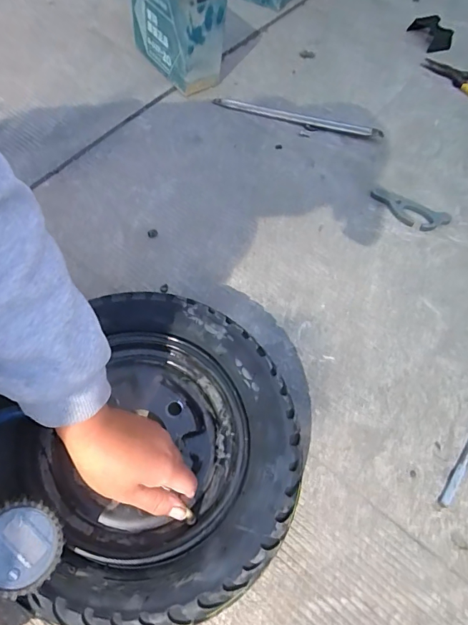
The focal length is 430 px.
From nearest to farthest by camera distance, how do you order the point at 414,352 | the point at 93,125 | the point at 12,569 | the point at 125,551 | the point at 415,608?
the point at 12,569, the point at 125,551, the point at 415,608, the point at 414,352, the point at 93,125

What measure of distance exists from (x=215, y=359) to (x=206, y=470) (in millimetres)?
112

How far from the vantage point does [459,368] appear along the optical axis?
563mm

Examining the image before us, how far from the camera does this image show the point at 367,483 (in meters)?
0.479

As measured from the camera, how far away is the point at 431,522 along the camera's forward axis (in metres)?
0.468

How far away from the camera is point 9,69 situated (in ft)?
2.432

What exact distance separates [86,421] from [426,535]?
14.54 inches

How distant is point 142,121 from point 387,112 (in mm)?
433

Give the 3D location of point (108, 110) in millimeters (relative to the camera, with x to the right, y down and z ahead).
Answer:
(-209, -334, 704)

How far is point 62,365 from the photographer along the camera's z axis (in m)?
0.296

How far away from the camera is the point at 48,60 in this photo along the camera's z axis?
2.499ft

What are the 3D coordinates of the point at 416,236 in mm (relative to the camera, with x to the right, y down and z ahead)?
(266, -112, 665)

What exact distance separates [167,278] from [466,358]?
0.394 m

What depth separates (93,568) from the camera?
1.161 ft

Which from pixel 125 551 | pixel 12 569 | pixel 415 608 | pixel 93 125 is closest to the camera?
pixel 12 569

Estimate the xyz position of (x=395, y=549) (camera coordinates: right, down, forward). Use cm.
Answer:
(16.2, 24.1, 45.1)

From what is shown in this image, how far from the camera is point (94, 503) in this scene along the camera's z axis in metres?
0.395

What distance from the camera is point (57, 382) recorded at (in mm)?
294

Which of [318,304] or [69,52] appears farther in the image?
[69,52]

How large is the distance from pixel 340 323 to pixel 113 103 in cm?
51.4

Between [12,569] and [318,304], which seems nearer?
[12,569]

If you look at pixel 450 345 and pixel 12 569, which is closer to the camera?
pixel 12 569

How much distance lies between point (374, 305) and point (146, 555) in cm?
41.2
